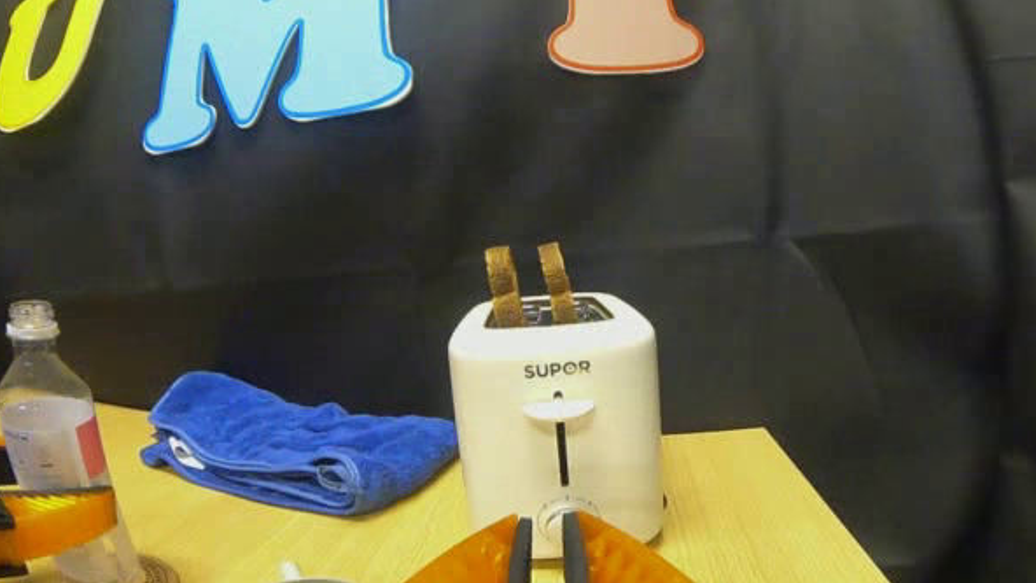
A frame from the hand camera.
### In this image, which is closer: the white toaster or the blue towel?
white toaster

